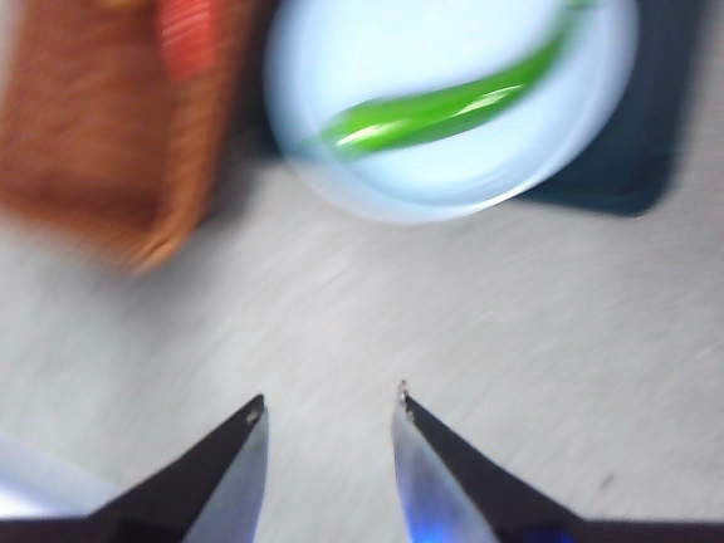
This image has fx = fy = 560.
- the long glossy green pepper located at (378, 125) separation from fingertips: 9.9 inches
